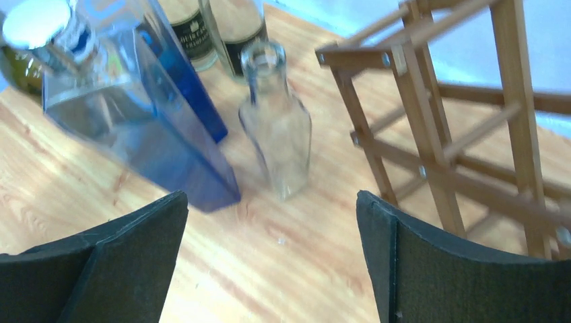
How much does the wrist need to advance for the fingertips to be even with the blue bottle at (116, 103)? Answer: 54 millimetres.
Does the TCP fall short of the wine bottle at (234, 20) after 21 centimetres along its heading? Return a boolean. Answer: True
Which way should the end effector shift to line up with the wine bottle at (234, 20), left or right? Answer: Left.
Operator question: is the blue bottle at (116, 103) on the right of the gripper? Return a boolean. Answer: False
